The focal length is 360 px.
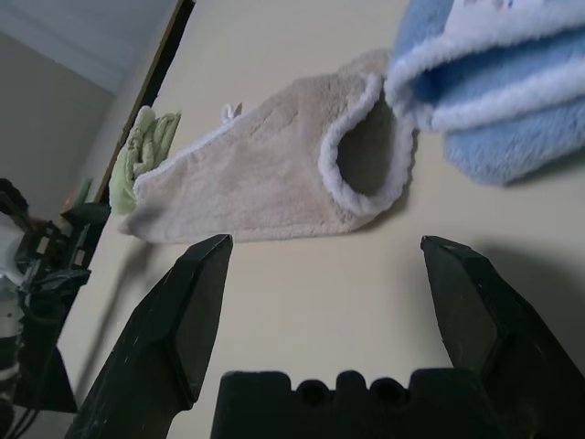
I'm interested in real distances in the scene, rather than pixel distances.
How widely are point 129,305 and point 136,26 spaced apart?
1634 mm

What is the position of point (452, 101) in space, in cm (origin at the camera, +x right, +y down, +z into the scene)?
(5.3, -3.8, 11.5)

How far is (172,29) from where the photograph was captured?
1319mm

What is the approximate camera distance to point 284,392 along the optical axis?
6.1cm

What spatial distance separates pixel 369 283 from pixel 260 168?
150 millimetres

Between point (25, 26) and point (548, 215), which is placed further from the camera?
point (25, 26)

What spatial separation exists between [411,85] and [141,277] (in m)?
0.403

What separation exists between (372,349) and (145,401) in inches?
4.10

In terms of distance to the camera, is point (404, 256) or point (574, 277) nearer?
point (574, 277)

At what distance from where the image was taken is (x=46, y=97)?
173.2 cm

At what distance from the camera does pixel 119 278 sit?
0.512m

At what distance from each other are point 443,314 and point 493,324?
2.7 cm

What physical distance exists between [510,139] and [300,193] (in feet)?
0.457

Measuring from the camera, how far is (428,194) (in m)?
0.160

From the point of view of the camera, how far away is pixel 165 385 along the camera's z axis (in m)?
0.078

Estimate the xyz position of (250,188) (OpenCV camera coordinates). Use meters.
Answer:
(-0.029, -0.025, 0.286)

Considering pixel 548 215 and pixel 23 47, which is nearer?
pixel 548 215

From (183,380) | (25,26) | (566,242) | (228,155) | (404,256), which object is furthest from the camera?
(25,26)

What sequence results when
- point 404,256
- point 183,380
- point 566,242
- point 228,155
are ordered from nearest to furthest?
point 183,380
point 566,242
point 404,256
point 228,155

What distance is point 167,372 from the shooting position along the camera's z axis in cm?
7.8

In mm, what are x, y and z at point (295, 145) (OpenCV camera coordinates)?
(6, -52, 252)

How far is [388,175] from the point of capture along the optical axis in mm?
181

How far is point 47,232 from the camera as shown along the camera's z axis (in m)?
0.381
